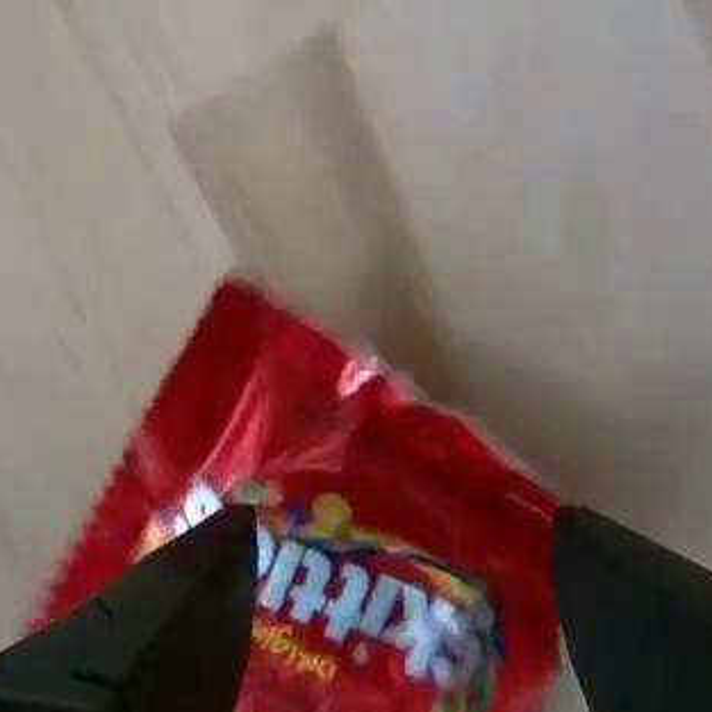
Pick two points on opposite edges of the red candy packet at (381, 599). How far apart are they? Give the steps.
Real span ≈ 8.0 cm
Edge pixels: (128, 450), (543, 695)
Span in the image = sqrt((543 - 128)^2 + (695 - 450)^2) = 482 px
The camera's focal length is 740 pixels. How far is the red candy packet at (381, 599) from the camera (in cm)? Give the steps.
Depth = focal length * real span / span in the image = 740 * 8.0 / 482 = 12.3 cm
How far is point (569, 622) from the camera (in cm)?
9.9
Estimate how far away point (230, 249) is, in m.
0.126
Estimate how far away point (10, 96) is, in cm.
12.7
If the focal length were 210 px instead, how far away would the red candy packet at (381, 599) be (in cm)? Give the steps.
Depth = focal length * real span / span in the image = 210 * 8.0 / 482 = 3.5 cm
